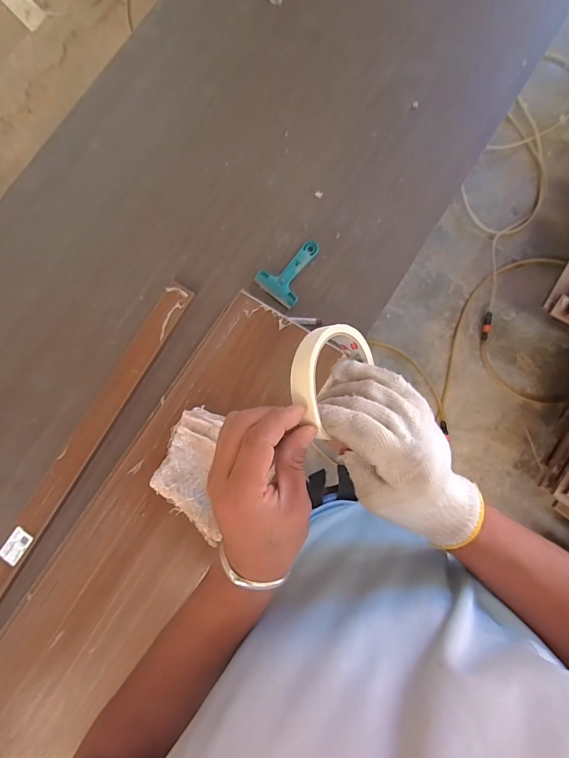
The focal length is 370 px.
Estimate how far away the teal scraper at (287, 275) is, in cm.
76.3
